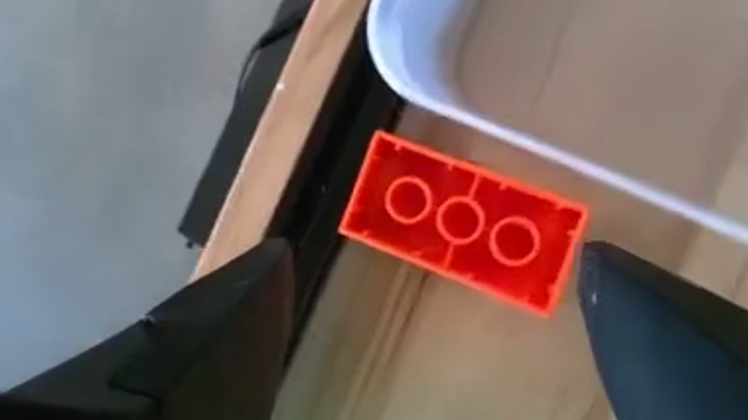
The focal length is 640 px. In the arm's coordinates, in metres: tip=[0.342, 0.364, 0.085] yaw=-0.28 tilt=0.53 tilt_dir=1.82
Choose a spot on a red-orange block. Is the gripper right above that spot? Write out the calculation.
Red-orange block: pixel (474, 225)
Spot straight below the gripper: (498, 257)
Gap right in the image ≈ -0.007 m
Gap up in the image ≈ 0.009 m
Image right, in the arm's axes = (cos(yaw), sin(yaw)) = (cos(-0.28), sin(-0.28)) = (0.961, -0.276)
Image up, in the arm's axes = (-sin(yaw), cos(yaw)) = (0.276, 0.961)
Move = gap right × image right + gap up × image up = -0.007 × (0.961, -0.276) + 0.009 × (0.276, 0.961) = (-0.004, 0.011) m
Goal = tip + move = (0.342, 0.364) + (-0.004, 0.011) = (0.338, 0.375) m
Distance to move = √((-0.004)² + 0.011²) = 0.012 m
Lined up (within 0.02 m)? 0.012 < 0.02, so yes
